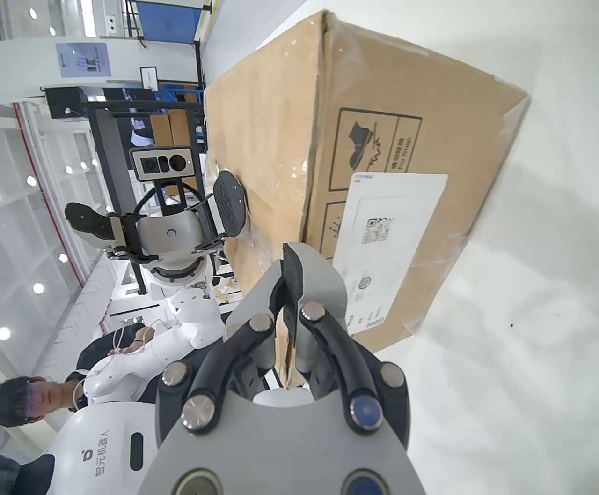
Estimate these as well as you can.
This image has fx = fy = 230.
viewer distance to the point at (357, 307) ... 0.168 metres
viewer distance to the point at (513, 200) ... 0.154 metres
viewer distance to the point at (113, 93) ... 2.850 metres
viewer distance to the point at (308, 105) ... 0.088 metres
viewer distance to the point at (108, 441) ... 0.373 metres
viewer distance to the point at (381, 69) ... 0.084 metres
